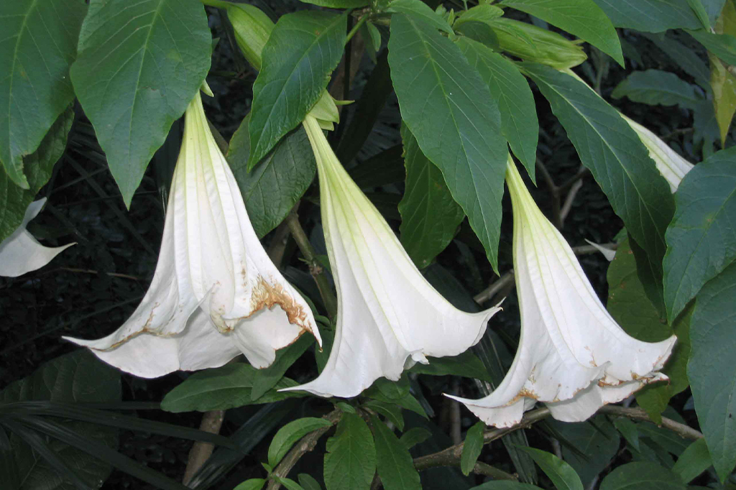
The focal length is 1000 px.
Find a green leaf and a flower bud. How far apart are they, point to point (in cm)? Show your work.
Green leaf: pixel (451, 120), depth ≈ 69.1 cm
Flower bud: pixel (537, 44), depth ≈ 86.5 cm
Difference across the image ≈ 12.4 cm
Depth difference = 86.5 − 69.1 = 17.4 cm
Straight-line distance = √(difference across the image² + depth difference²) = √(12.4² + 17.4²) = 21.4 cm
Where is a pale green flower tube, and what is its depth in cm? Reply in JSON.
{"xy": [206, 277], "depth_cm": 71.9}
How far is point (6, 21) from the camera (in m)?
0.668
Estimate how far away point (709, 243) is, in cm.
78.6
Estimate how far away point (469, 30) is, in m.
0.813
